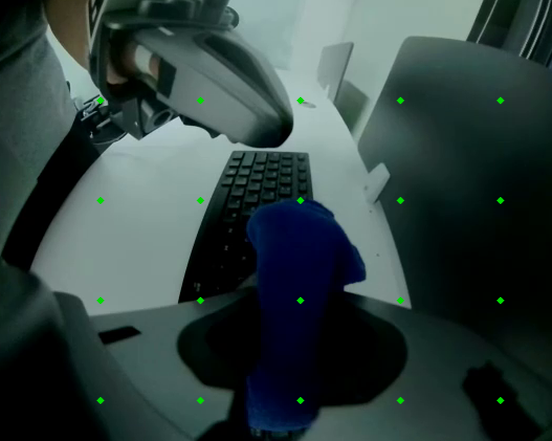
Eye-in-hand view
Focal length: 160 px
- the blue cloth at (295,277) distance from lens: 79 millimeters.
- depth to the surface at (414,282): 133 millimeters.
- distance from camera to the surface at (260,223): 98 millimeters.
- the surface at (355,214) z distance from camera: 211 millimeters.
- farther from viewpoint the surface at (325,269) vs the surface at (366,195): The surface at (366,195).
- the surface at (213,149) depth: 275 millimeters.
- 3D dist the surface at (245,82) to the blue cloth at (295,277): 104 millimeters.
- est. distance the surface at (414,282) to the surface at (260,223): 180 millimeters.
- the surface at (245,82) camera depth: 64 millimeters.
